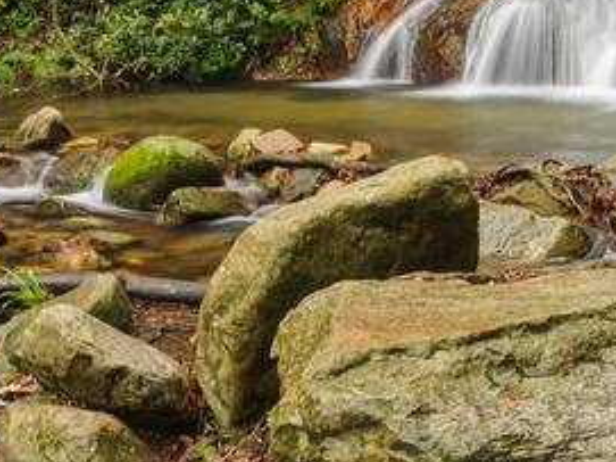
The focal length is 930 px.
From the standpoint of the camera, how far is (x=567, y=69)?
50.2 feet

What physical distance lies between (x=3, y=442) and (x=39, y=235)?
3785mm

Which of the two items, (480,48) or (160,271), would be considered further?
(480,48)

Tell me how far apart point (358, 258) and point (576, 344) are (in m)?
1.44

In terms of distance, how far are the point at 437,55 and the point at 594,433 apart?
13.6 metres

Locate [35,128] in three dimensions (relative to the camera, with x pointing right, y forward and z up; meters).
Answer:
(-3.56, 11.83, 1.33)

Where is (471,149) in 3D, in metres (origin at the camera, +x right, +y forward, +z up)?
(1.88, 11.12, 0.95)

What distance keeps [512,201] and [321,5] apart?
10.8 m

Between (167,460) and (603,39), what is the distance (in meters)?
12.6

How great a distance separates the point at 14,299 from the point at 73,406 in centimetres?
184

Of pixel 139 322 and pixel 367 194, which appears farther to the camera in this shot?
pixel 139 322

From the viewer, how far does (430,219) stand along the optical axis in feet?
16.1

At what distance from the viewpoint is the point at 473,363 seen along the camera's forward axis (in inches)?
135

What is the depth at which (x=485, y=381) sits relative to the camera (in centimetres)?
339

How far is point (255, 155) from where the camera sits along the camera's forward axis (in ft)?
33.4

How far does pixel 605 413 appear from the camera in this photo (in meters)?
3.27

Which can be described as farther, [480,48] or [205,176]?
[480,48]

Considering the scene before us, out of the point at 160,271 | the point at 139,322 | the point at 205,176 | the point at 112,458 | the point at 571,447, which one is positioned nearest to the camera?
the point at 571,447

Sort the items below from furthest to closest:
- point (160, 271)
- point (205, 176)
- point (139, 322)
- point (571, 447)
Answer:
point (205, 176)
point (160, 271)
point (139, 322)
point (571, 447)

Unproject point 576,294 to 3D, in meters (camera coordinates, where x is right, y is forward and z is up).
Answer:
(1.06, 3.85, -0.26)

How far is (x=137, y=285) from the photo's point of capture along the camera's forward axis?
653 centimetres

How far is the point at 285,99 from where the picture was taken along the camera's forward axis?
50.4ft

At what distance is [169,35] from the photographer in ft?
56.6
